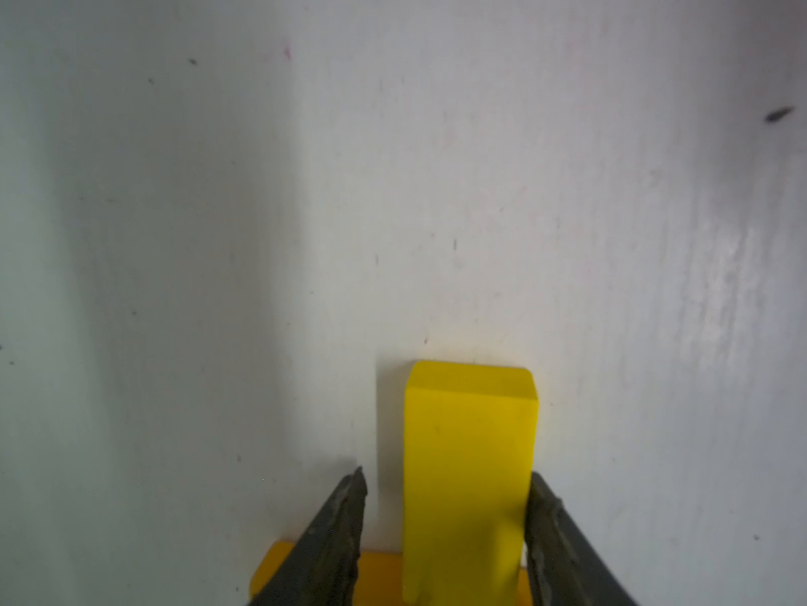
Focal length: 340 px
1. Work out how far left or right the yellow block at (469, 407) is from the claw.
0.6 centimetres right.
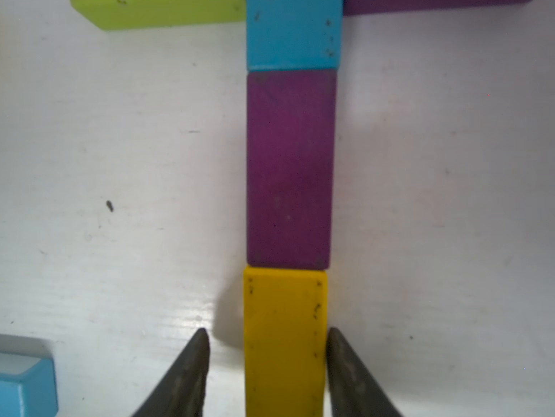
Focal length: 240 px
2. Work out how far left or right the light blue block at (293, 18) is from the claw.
0.9 centimetres right.
